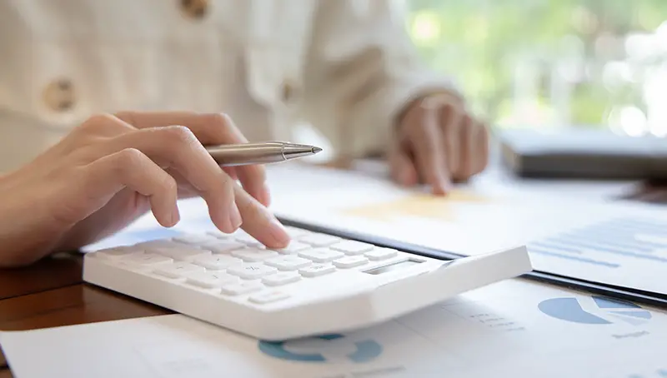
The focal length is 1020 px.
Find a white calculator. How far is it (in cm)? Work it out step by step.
Location: (290, 281)
Endpoints: (83, 277), (527, 271)
Apparent span = sqrt((527 - 83)^2 + (277 - 271)^2) = 444 px
Real span ≈ 18.3 cm
Distance from the camera = focal length * real span / apparent span = 1020 * 18.3 / 444 = 42.0 cm
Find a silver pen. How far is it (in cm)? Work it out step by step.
Location: (259, 152)
Endpoints: (211, 155), (321, 150)
Apparent span = sqrt((321 - 211)^2 + (155 - 150)^2) = 110 px
Real span ≈ 5.4 cm
Distance from the camera = focal length * real span / apparent span = 1020 * 5.4 / 110 = 50.1 cm
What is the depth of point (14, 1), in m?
0.735
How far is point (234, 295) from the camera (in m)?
0.405
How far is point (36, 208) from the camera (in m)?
0.485
